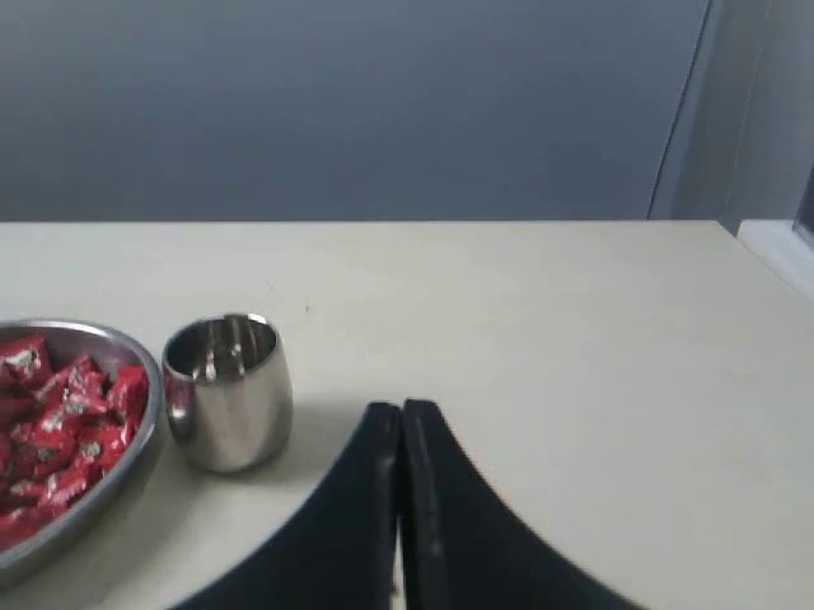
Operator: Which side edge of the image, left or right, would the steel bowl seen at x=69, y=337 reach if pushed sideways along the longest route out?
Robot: Right.
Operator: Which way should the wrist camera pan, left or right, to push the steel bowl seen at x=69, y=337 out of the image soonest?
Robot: Right.
